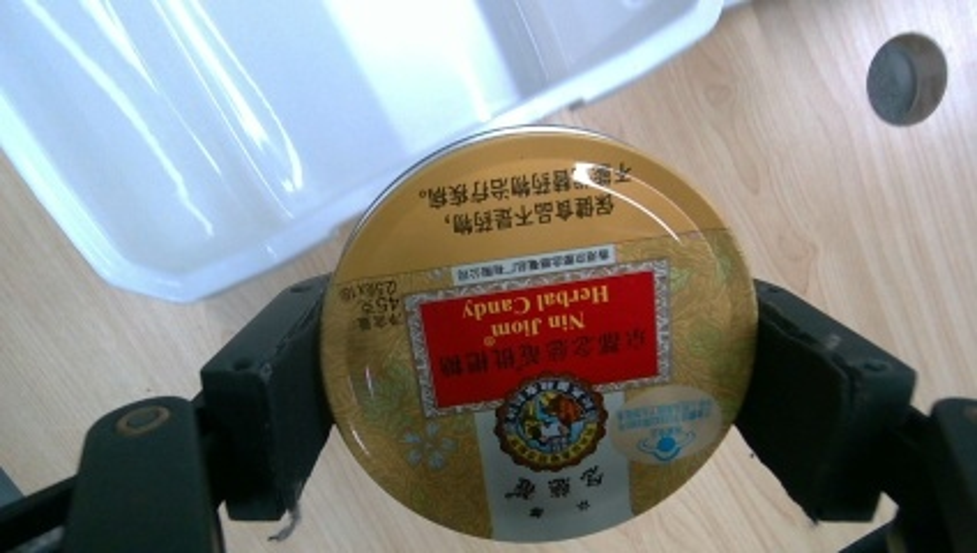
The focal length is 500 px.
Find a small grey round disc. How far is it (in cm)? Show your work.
Pixel: (906, 77)
Opposite edges: (907, 33), (907, 125)
Size in the image = 125 - 33 = 92 px
Physical size ≈ 4.9 cm
Distance from the camera = focal length × physical size / size in the image = 500 × 4.9 / 92 = 26.6 cm
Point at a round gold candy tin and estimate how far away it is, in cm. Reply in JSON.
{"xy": [538, 335], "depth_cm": 7.5}
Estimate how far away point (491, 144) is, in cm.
6.9
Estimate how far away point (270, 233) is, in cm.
24.2
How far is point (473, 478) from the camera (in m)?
0.08
